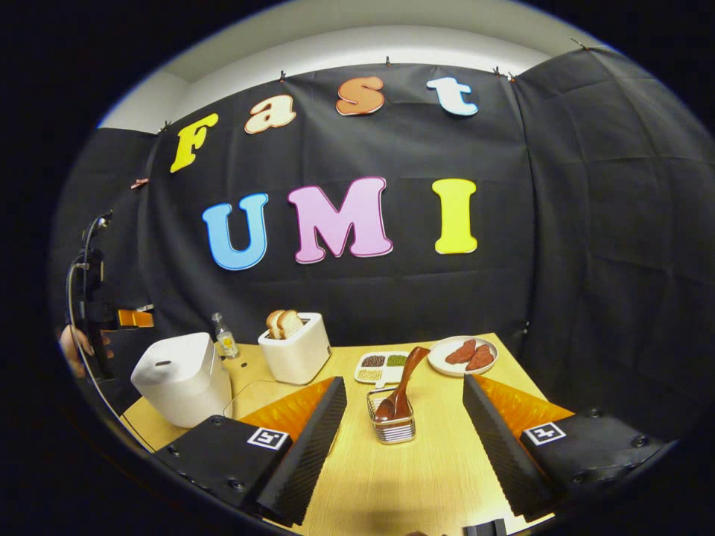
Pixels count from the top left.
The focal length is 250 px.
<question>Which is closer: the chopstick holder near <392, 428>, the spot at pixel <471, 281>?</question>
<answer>The chopstick holder near <392, 428>.</answer>
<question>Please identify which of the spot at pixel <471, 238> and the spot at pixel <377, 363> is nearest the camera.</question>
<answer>The spot at pixel <377, 363>.</answer>
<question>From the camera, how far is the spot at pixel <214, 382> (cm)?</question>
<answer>Approximately 42.9 centimeters.</answer>
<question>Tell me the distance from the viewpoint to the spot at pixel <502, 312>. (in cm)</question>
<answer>Approximately 83.6 centimeters.</answer>
